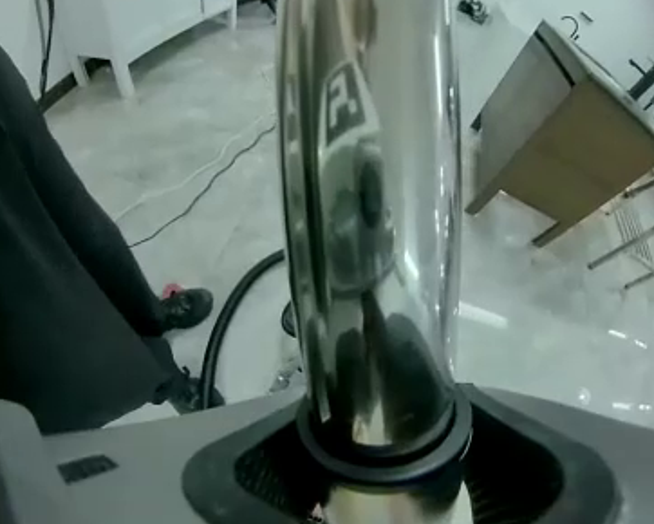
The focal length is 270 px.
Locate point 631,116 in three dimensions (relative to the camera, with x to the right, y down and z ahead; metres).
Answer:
(0.891, -0.458, 0.441)

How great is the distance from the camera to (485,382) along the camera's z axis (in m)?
0.775

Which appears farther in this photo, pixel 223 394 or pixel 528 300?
pixel 528 300

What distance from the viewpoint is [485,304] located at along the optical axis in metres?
0.906

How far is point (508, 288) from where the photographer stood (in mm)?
950

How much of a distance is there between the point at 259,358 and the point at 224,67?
1451mm

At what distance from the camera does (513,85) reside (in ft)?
3.047

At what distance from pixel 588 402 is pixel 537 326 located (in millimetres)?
434

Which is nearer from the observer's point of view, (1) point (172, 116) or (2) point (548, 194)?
(2) point (548, 194)

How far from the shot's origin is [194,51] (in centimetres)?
134.7

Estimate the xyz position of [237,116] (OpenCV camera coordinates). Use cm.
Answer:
(-41.9, -63.3, 114.9)

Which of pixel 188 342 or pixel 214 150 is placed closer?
pixel 188 342

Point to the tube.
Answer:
(367, 154)

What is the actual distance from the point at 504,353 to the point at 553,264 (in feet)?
1.978

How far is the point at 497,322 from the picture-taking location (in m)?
0.878

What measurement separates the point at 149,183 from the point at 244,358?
0.722 meters

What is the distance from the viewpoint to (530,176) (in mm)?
811

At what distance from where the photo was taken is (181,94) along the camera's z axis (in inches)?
46.18
